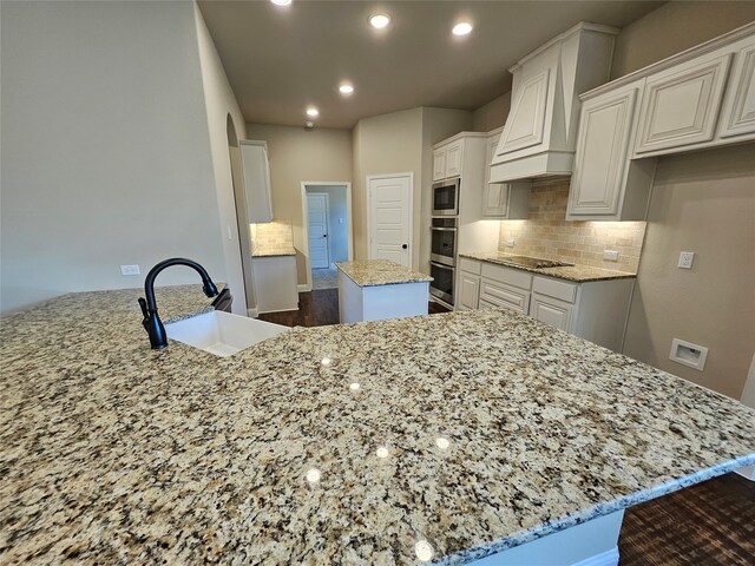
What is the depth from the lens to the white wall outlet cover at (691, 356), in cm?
207.8
